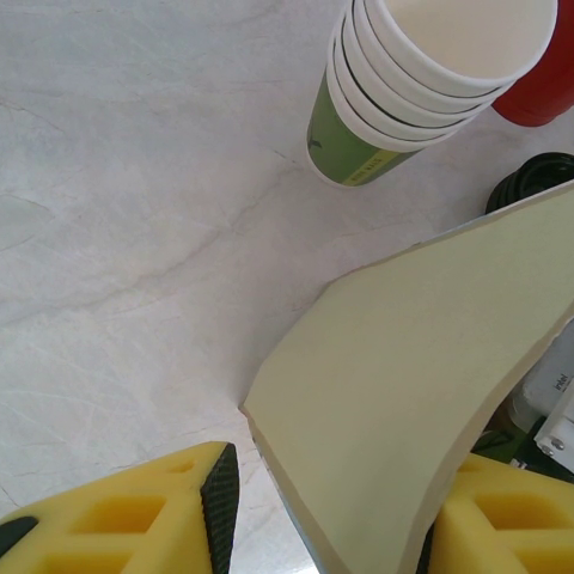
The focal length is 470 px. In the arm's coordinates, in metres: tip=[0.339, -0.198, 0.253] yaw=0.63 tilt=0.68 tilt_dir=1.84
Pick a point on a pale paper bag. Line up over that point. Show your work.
Pale paper bag: pixel (376, 395)
Going straight down, the gripper lands at: (312, 461)
Offset right in the image ≈ 0.016 m
Offset up in the image ≈ 0.014 m
Image right, in the arm's axes = (cos(yaw), sin(yaw)) = (cos(0.63), sin(0.63)) = (0.808, 0.589)
Image up, in the arm's axes = (-sin(yaw), cos(yaw)) = (-0.589, 0.808)
Move = offset right · image right + offset up · image up = 0.016 · (0.808, 0.589) + 0.014 · (-0.589, 0.808) = (0.005, 0.021) m
New position = tip + move = (0.339, -0.198) + (0.005, 0.021) = (0.344, -0.177) m
Distance to move = √(0.005² + 0.021²) = 0.022 m
Lined up before moving (within 0.02 m)? 0.022 ≥ 0.02, so no
